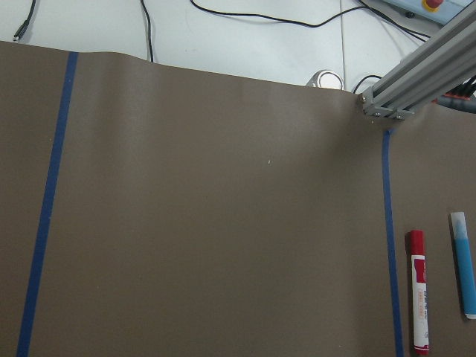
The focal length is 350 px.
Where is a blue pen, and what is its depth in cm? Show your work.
Pixel: (462, 243)
Endpoints: (457, 212), (472, 318)
Size in the image = √((472 − 457)² + (318 − 212)²) = 107 px
Real size ≈ 13.2 cm
Depth = focal length × real size ÷ size in the image = 350 × 13.2 ÷ 107 = 43.2 cm
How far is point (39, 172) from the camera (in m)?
0.360
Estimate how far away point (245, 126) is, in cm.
42.7
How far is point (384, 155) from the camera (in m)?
0.461
